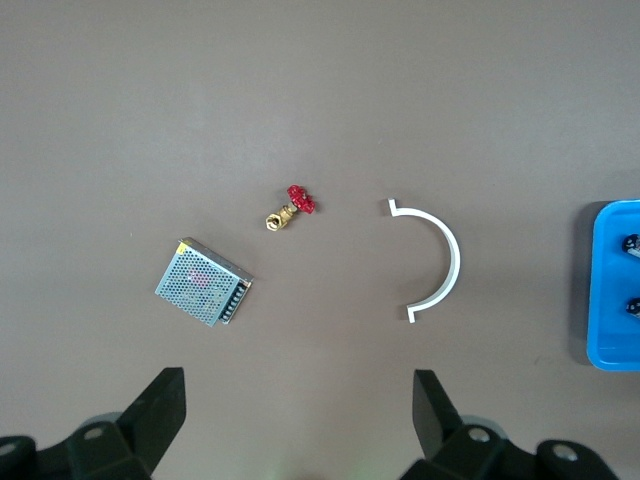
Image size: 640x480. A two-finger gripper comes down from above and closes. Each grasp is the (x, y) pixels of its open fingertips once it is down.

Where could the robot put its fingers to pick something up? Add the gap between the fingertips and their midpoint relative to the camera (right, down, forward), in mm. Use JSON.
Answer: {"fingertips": [[442, 252], [462, 249]], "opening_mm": 32, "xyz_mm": [203, 10, 606]}

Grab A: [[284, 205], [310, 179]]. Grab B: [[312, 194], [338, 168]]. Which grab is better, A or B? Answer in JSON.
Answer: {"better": "A", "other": "misses"}

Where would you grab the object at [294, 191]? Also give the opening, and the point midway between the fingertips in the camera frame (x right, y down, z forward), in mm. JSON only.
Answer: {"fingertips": [[292, 207], [312, 190]], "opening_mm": 41, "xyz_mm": [-32, -70, 601]}

